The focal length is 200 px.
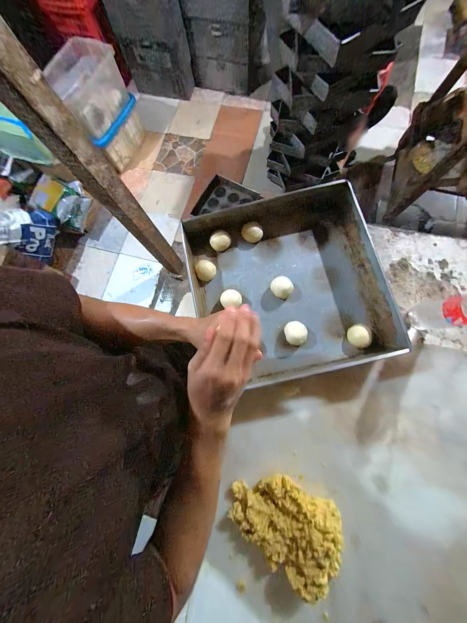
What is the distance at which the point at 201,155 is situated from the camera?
1.781m

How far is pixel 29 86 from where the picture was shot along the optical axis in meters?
0.450

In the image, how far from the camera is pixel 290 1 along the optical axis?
2.568ft

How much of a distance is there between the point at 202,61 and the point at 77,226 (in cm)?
189.7

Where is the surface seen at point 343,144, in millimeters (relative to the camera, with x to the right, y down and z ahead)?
(728, -1104, 1314)

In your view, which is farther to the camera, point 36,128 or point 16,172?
point 16,172

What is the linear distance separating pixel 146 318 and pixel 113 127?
210.1cm

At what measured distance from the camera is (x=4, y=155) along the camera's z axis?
1.394 m

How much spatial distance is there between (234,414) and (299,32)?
4.969 feet

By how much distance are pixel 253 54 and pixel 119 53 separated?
1.131 m

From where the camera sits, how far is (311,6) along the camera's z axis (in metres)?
0.763

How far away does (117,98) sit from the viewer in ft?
5.053

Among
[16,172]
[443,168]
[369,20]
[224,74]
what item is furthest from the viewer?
[224,74]

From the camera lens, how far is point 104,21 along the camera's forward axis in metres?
1.385

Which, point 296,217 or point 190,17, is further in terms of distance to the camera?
point 190,17

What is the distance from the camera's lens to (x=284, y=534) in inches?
15.19

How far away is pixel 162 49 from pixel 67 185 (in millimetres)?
1517

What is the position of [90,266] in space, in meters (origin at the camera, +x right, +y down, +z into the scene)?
(-1.200, -0.376, 1.666)

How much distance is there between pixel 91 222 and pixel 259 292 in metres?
1.827

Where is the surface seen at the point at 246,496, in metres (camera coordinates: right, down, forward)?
(0.027, 0.384, 0.414)

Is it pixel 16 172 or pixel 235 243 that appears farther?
pixel 16 172

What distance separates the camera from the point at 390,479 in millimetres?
423

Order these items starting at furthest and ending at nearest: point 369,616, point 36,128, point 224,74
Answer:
point 224,74 → point 36,128 → point 369,616
